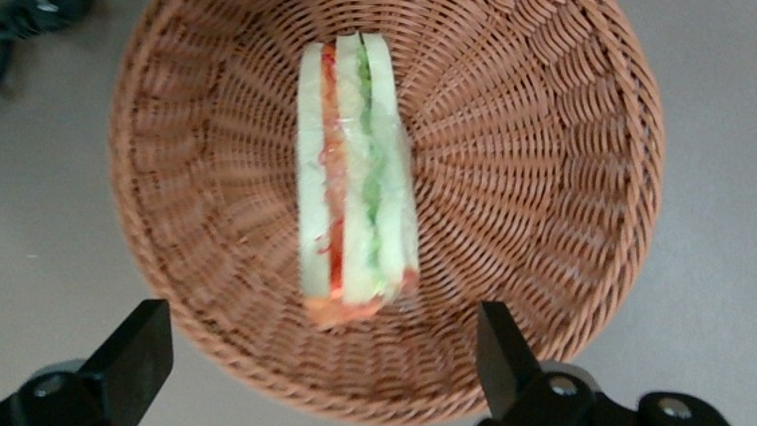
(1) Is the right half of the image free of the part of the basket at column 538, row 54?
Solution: no
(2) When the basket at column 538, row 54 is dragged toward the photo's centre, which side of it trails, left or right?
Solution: right
